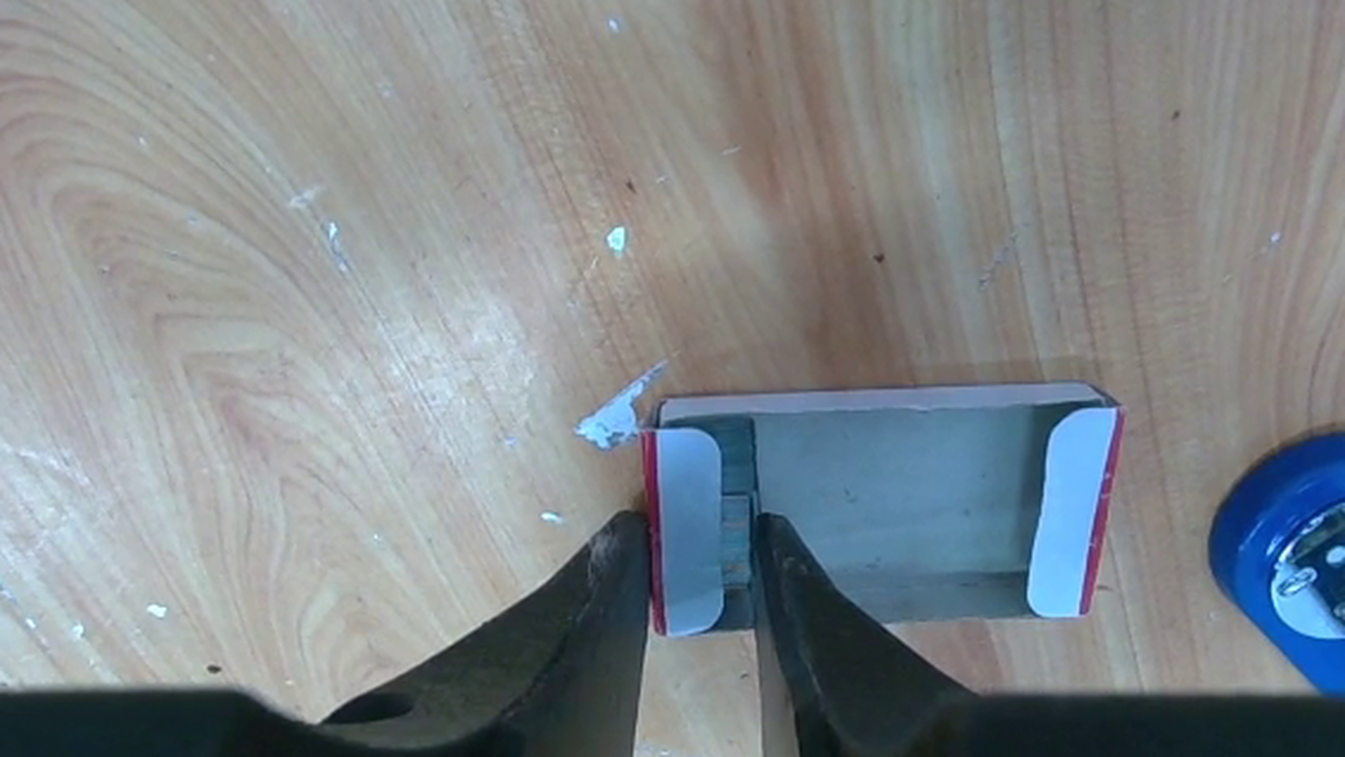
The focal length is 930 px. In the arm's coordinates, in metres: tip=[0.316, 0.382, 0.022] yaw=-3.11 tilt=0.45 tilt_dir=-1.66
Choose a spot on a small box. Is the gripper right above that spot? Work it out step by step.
Small box: pixel (950, 501)
Going straight down, the gripper lands at: (700, 532)
Offset right in the picture ≈ 0.040 m
Offset up in the picture ≈ 0.005 m
Picture right, in the arm's axes = (cos(yaw), sin(yaw)) = (cos(-3.11), sin(-3.11)) = (-1.000, -0.032)
Picture up, in the arm's axes = (-sin(yaw), cos(yaw)) = (0.032, -1.000)
Move = offset right × picture right + offset up × picture up = 0.040 × (-1.000, -0.032) + 0.005 × (0.032, -1.000) = (-0.040, -0.006) m
New position = tip + move = (0.316, 0.382) + (-0.040, -0.006) = (0.276, 0.376) m
Length of the move = √((-0.040)² + (-0.006)²) = 0.040 m
Lined up (within 0.02 m)? 0.040 ≥ 0.02, so no
